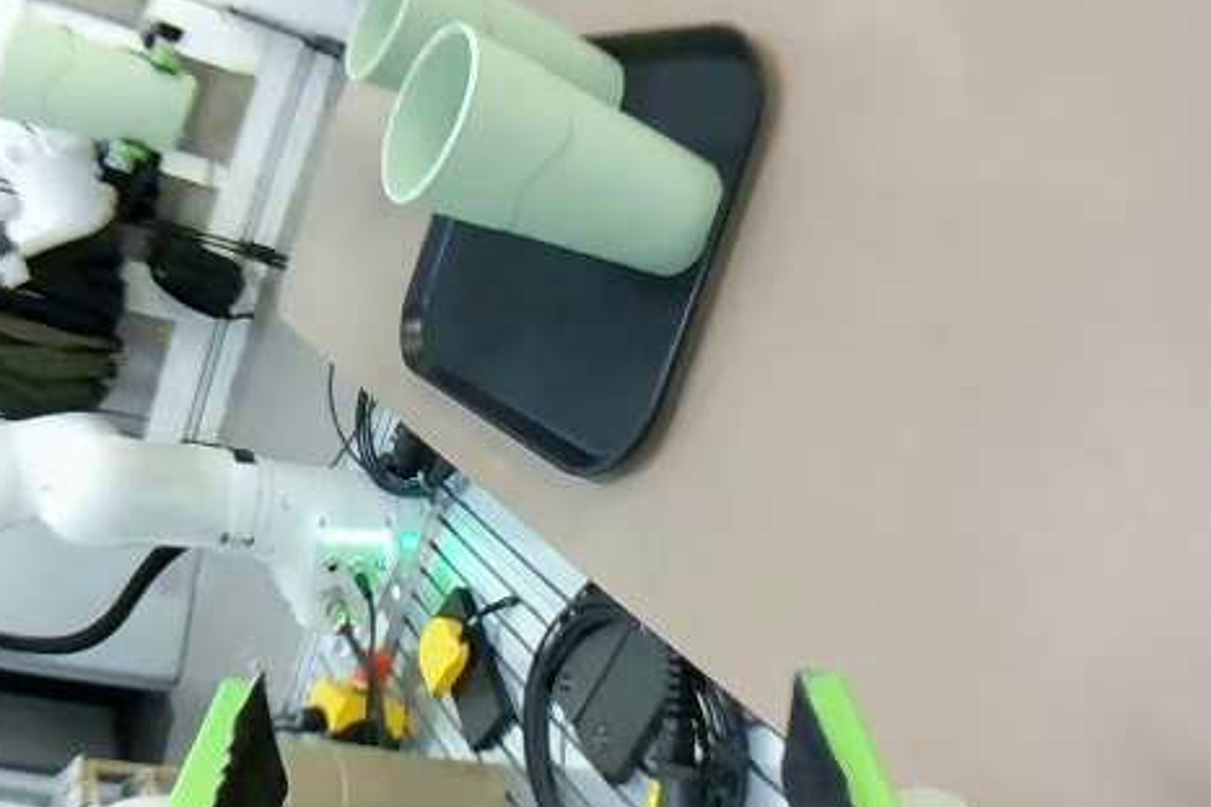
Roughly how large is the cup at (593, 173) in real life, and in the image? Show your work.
Real size: about 16.7 cm
Endpoints: (399, 102), (713, 218)
Apparent size = sqrt((713 - 399)^2 + (218 - 102)^2) = 335 px
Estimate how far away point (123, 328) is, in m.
3.98
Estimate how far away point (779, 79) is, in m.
0.45
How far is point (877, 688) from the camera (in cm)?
33.8
